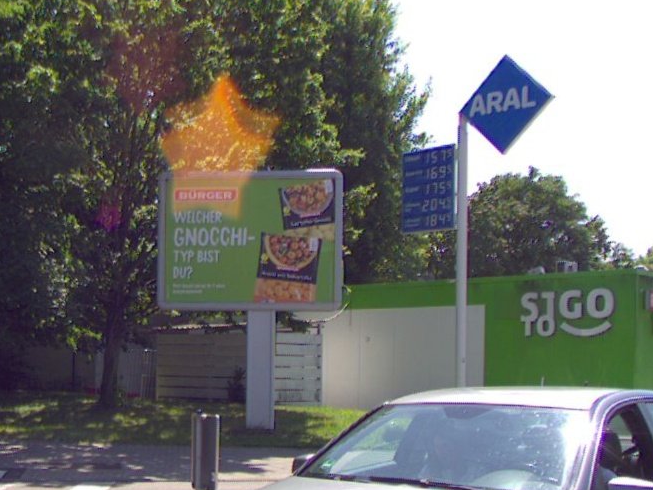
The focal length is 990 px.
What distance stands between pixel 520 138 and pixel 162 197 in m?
7.89

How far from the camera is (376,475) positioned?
5.13m

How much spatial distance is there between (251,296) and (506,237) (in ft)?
167

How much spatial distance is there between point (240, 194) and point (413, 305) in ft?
28.1

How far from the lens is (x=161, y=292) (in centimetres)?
2102

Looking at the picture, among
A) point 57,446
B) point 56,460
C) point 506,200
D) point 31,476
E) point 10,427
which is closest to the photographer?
point 31,476

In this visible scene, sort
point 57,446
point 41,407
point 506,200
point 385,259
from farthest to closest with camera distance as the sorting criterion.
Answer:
point 506,200, point 385,259, point 41,407, point 57,446

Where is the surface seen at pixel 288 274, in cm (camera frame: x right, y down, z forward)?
(-81, 59, 2148)

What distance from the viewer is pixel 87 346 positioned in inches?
1236

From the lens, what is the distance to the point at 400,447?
6.38 m

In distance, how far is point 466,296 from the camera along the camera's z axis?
2373 centimetres

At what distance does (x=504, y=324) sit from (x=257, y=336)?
8.12 metres

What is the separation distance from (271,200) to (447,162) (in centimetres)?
471

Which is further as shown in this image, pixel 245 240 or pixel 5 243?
pixel 245 240

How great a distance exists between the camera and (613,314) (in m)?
25.5

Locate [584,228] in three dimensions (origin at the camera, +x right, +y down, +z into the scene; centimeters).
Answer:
(1703, -81, 7587)

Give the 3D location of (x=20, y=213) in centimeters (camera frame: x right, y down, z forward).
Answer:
(-618, -72, 1984)

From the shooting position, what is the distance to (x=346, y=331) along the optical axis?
29.7 m

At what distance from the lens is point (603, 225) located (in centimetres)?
7911

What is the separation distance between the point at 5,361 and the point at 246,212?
1893 cm

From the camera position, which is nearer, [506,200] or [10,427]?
[10,427]

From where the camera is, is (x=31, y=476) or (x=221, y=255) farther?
(x=221, y=255)

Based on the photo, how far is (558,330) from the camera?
26.2m
